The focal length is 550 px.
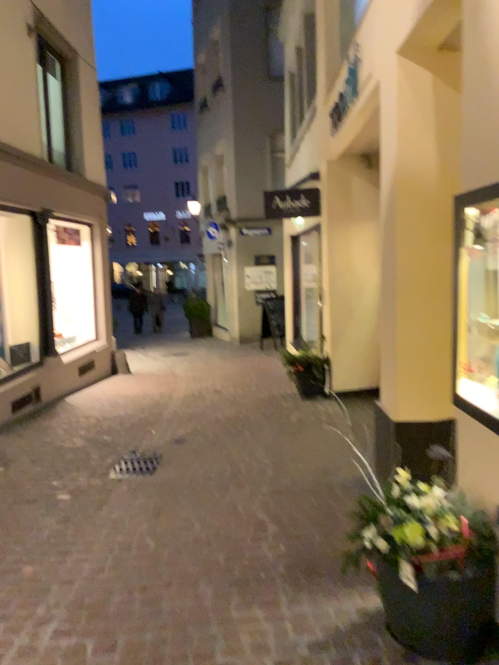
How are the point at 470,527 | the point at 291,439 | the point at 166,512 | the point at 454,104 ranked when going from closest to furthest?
the point at 470,527, the point at 454,104, the point at 166,512, the point at 291,439

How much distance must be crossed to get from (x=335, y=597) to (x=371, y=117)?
9.49 ft

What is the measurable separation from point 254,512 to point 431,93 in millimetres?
2747

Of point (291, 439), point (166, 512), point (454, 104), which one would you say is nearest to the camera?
point (454, 104)

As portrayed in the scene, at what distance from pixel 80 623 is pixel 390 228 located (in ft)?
8.96

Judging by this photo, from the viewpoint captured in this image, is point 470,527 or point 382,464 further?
point 382,464

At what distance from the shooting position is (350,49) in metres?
4.13

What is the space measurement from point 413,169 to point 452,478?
1.82m

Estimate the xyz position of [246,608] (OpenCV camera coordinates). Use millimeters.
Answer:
(-7, 1235, 2395)

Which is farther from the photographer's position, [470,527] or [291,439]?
[291,439]

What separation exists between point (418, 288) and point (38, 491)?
2.93 metres

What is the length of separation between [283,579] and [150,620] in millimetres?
657

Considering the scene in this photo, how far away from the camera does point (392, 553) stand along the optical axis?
192 centimetres

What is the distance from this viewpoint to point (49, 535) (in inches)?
126

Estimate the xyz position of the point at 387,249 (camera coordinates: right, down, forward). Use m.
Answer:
(0.89, -0.49, 3.53)

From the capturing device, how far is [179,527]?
3.22 m

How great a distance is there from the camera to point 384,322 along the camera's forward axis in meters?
3.68

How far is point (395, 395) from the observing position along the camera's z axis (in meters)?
3.63

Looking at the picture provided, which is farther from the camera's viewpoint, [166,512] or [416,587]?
[166,512]

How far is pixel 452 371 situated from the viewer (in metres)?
2.74

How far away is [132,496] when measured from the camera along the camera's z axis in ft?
12.3

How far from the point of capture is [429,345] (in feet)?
10.9

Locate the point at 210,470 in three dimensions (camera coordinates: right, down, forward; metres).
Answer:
(-0.29, 1.09, 4.12)
